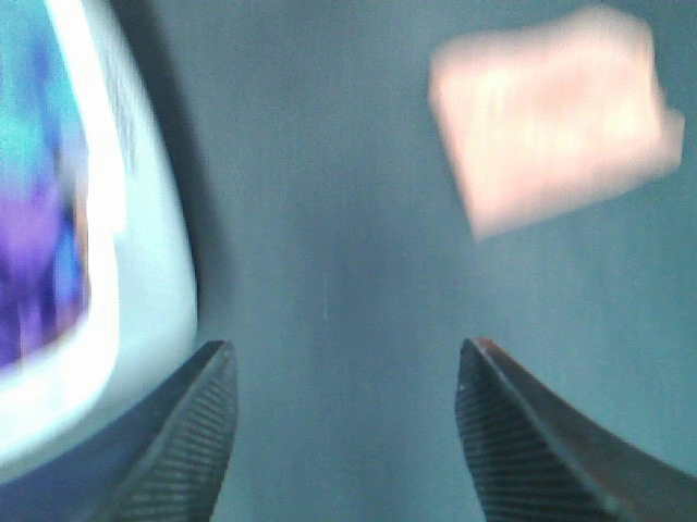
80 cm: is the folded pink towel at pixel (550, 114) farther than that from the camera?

no

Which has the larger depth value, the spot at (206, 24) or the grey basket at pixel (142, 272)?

The spot at (206, 24) is the farther one.

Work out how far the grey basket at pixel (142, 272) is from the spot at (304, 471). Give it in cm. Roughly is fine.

My estimate is 21 cm.

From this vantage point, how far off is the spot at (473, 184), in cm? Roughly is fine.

The depth is 45 cm.

